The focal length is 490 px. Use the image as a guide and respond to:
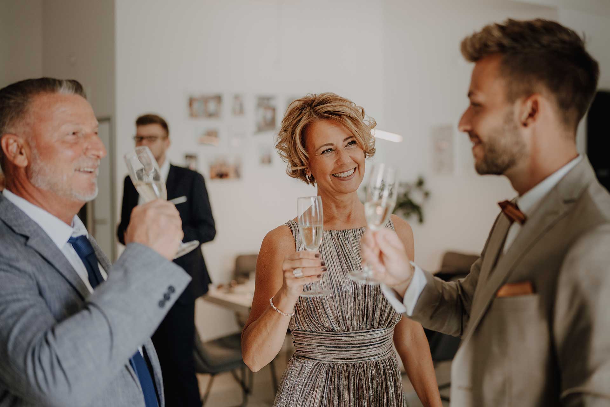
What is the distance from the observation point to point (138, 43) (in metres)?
5.58

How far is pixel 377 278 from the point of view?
129cm

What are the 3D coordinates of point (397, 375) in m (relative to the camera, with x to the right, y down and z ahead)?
(0.34, 0.64, 1.82)

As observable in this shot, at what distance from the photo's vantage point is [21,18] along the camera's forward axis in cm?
758

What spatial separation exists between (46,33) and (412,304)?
26.3 feet

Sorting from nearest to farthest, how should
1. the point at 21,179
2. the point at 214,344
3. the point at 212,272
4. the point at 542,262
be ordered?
the point at 542,262
the point at 21,179
the point at 214,344
the point at 212,272

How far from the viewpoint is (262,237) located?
6.17m

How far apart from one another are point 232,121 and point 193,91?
1.88 ft

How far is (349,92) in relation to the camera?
643 cm

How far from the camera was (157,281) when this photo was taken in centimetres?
112

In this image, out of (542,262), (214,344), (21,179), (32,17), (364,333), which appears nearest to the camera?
(542,262)

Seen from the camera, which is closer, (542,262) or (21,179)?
(542,262)

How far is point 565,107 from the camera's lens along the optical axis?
3.43 feet

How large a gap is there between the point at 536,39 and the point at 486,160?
0.28 metres

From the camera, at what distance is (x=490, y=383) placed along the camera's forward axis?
102 centimetres

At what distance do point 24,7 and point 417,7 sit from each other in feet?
19.5

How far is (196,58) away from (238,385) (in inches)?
146

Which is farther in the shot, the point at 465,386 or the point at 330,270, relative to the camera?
the point at 330,270

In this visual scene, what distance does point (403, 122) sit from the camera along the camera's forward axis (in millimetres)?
6953

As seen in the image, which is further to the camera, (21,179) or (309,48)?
(309,48)

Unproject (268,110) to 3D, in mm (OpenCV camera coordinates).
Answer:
(-450, -1162, 6094)

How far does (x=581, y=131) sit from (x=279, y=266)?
4.77 meters

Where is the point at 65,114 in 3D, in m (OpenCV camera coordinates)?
(-0.64, -0.24, 1.31)
